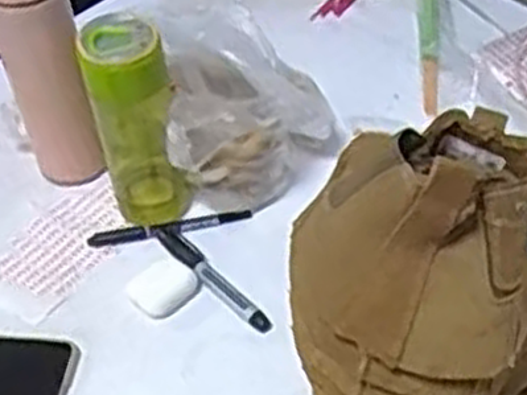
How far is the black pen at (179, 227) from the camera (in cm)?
87.5
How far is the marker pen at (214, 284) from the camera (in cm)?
83.9
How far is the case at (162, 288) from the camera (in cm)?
82.8
